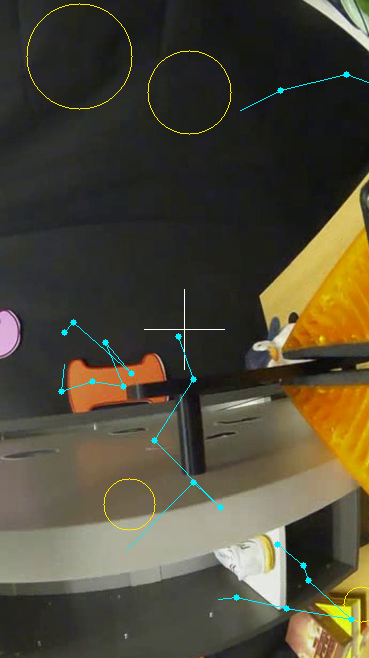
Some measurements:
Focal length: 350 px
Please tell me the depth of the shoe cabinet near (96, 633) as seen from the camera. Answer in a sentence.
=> Looking through the camera, the shoe cabinet near (96, 633) is about 357 mm away.
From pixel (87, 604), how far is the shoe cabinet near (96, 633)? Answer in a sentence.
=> Taking depth into account, pixel (87, 604) and the shoe cabinet near (96, 633) are 113 mm apart.
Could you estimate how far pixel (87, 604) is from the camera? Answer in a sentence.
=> The distance between the lens and pixel (87, 604) is 454 mm.
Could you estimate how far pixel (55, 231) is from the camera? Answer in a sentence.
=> Pixel (55, 231) has a depth from the camera of 1060 mm.
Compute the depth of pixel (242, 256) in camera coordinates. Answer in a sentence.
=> The estimated depth of pixel (242, 256) from the camera is 1208 mm.
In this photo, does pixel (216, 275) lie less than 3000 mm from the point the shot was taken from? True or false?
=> true
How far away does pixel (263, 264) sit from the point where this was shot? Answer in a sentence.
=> Measured from the camera, pixel (263, 264) is 1223 mm away.
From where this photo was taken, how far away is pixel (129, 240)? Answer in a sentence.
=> From where the picture was taken, pixel (129, 240) is about 1114 mm away.
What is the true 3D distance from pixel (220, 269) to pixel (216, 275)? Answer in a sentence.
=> As the crow flies, pixel (220, 269) to pixel (216, 275) is 33 mm.
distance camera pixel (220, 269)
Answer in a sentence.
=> Pixel (220, 269) lies at roughly 1168 mm from the camera.
